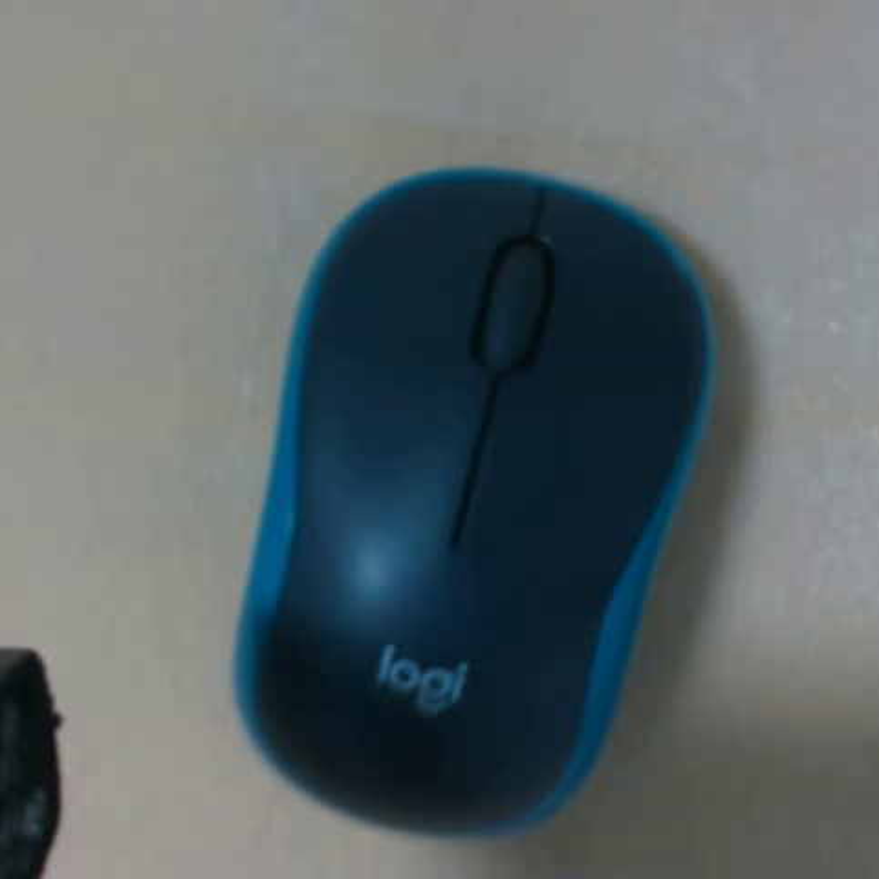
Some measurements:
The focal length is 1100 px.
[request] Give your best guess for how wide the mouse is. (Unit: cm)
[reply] Something like 5.7 centimetres.
